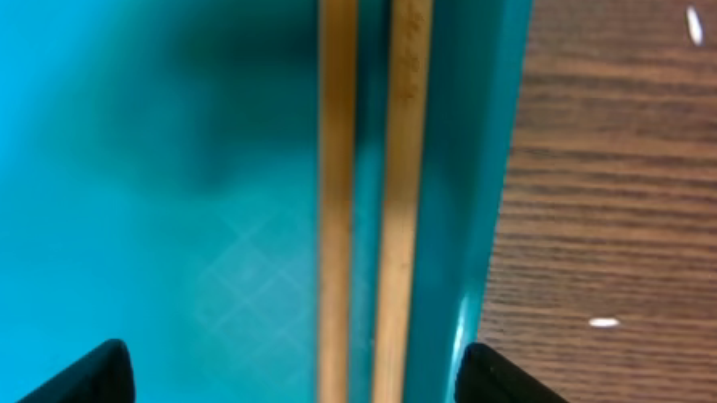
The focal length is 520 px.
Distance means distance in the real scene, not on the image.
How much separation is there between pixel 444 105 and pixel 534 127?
21 millimetres

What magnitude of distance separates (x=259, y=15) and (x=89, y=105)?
0.046m

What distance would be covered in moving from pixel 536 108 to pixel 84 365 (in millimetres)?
101

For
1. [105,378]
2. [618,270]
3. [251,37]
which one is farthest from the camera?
[618,270]

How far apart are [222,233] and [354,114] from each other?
0.044m

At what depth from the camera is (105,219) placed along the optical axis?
0.125 metres

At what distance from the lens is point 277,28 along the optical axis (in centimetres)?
10.8

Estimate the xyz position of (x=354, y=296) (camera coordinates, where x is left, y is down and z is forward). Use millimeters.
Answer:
(1, 23, 132)

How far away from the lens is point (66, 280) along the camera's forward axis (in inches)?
5.14

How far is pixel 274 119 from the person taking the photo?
116 mm

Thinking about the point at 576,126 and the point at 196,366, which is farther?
the point at 196,366

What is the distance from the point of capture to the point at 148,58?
4.33 inches

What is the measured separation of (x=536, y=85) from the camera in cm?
11.5

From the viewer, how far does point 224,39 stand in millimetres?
109

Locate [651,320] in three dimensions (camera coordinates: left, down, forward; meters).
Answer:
(-0.071, 0.029, 0.138)

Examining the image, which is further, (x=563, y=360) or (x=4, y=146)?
(x=563, y=360)

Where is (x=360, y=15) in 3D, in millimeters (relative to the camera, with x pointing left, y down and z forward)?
(0, -38, 107)

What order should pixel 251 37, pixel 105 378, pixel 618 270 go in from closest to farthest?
pixel 105 378, pixel 251 37, pixel 618 270

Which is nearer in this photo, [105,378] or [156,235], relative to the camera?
[105,378]

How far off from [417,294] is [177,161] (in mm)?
66

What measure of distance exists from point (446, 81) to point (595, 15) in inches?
1.27

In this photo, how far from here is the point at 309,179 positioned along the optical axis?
0.121 meters

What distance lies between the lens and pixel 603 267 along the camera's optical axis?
0.132 meters
